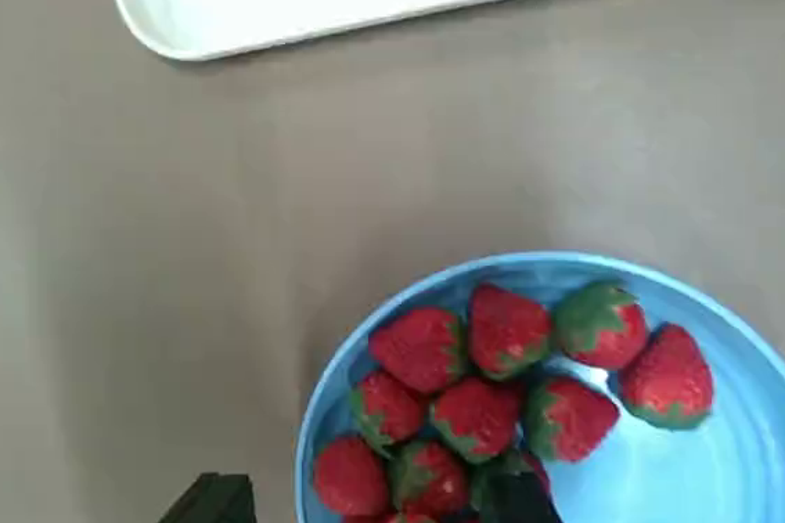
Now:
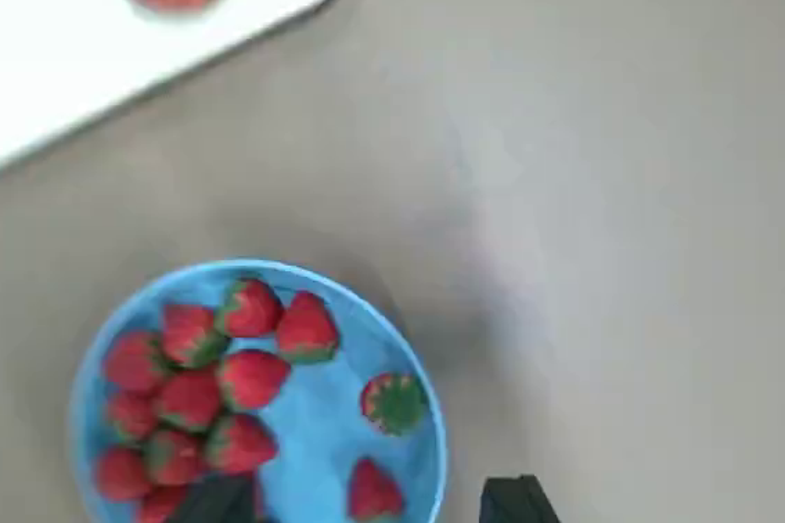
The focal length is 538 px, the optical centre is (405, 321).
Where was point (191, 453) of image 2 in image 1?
[453, 489]
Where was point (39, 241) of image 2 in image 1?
[323, 150]
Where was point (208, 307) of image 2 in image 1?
[543, 307]
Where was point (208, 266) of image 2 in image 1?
[575, 255]
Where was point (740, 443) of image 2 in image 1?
out of view
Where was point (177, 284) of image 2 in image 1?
[515, 265]
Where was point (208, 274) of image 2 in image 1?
[565, 265]
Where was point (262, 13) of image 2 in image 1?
out of view
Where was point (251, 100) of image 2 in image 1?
[687, 45]
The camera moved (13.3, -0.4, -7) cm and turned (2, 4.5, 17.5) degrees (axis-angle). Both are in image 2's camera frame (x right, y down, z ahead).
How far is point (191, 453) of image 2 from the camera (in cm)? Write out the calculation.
Match in image 1: (453, 489)
Lens distortion: small
With the camera's turn undone = (453, 489) rotated by (-2, -4.5, -17.5) degrees = (463, 492)
Disparity in x = 463 - 191 = 272 px
Pixels from centre = 463 - 405 = 58 px
Depth = (focal length * move right - pixels from centre * move ahead) / disparity = (538 * 13.3 - 58 * (-7)) / 272 = (7155.4 - (-406)) / 272 = 7561.4 / 272 = 27.8 cm
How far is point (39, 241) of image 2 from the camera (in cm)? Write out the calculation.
Match in image 1: (323, 150)
Lens distortion: small
With the camera's turn undone = (323, 150) rotated by (-2, -4.5, -17.5) degrees = (235, 206)
Disparity in x = 235 - 39 = 196 px
Pixels from centre = 235 - 405 = -170 px
Depth = (focal length * move right - pixels from centre * move ahead) / disparity = (538 * 13.3 - (-170) * (-7)) / 196 = (7155.4 - 1190) / 196 = 5965.4 / 196 = 30.4 cm
